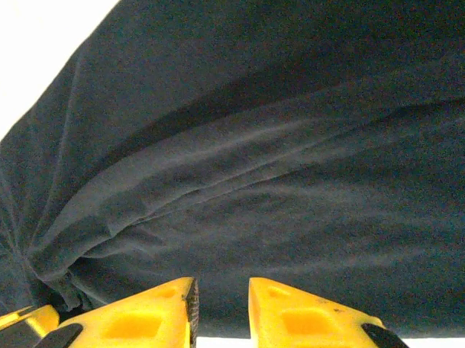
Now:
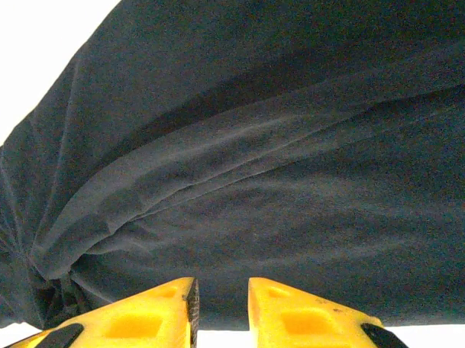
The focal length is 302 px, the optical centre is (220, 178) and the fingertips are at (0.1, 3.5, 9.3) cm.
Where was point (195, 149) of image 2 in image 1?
[203, 152]
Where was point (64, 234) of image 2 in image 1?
[62, 236]
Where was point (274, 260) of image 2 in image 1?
[284, 268]
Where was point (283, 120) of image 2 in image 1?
[296, 124]
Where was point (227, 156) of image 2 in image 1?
[238, 160]
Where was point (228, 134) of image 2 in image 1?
[239, 137]
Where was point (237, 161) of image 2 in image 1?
[248, 165]
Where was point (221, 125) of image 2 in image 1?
[232, 127]
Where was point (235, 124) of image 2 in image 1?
[246, 126]
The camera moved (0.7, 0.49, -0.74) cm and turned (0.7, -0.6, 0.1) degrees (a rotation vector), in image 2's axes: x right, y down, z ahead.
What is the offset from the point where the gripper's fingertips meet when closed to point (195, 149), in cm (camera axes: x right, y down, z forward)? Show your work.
Match in image 1: (203, 152)
Lens distortion: small, but the parallax is too slight for a reliable depth
Depth by eye ~ 16.9 cm
Right of the camera = (x - centre x) * depth / focal length = (195 - 220) * 16.9 / 302 = -1.4 cm
Down from the camera = (y - centre y) * depth / focal length = (149 - 178) * 16.9 / 302 = -1.6 cm
Offset = (right, down, depth) - fingertips = (-1.4, -1.6, 16.9) - (0.1, 3.5, 9.3) = (-1.5, -5.1, 7.6) cm
If I closed now, would that point be between the fingertips? no
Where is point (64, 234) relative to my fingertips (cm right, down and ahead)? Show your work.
Match in image 1: (62, 236)
Lens distortion: small
Corrected for the turn = (62, 236) rotated by (-0.7, 0.6, -0.1) degrees = (66, 240)
Parallax in y = 240 - 234 = 6 px, too small to triangulate
Depth by eye ~ 26.8 cm
Right of the camera ~ -14.0 cm
Down from the camera ~ 5.0 cm
Offset = (right, down, depth) - fingertips = (-14.0, 5.0, 26.8) - (0.1, 3.5, 9.3) = (-14.1, 1.5, 17.5) cm
If I closed now, would that point be between the fingertips? no
